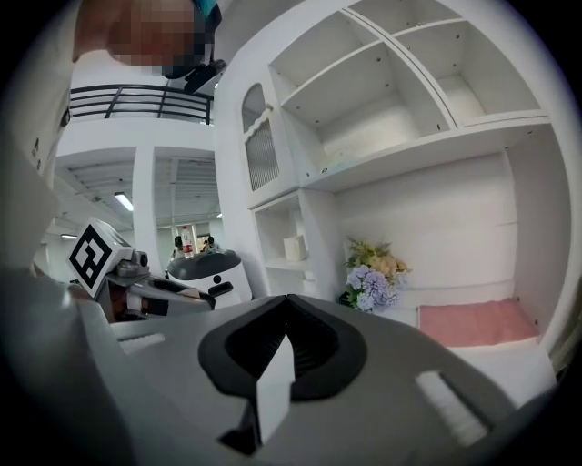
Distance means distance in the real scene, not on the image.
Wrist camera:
Distance (point (x=409, y=174), point (x=336, y=106)): 0.382 m
point (x=336, y=106) or point (x=255, y=256) in front: Point (x=336, y=106)
point (x=220, y=275)/point (x=316, y=268) closer to camera: Point (x=316, y=268)
more remote of point (x=409, y=174) and point (x=396, y=275): Point (x=409, y=174)
point (x=184, y=283) depth value: 0.686 m
